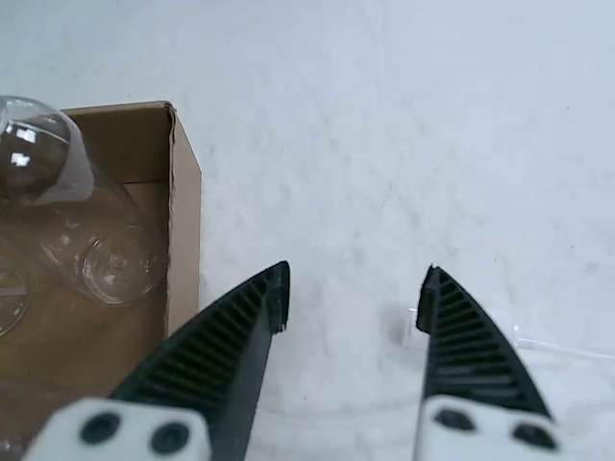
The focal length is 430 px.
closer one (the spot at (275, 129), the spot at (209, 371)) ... the spot at (209, 371)
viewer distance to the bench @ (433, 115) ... 25.1 centimetres
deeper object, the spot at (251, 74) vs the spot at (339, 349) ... the spot at (251, 74)
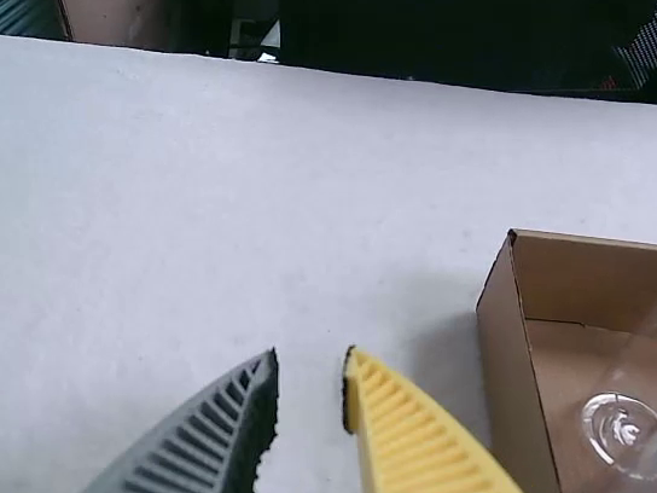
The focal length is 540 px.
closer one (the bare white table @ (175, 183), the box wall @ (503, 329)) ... the box wall
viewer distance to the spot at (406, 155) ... 36.0 centimetres
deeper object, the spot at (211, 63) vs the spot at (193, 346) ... the spot at (211, 63)
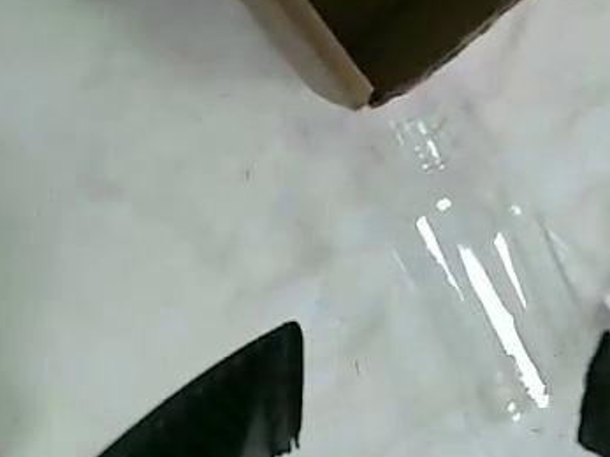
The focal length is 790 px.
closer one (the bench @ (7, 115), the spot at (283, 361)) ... the spot at (283, 361)
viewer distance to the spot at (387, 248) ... 22.5 centimetres
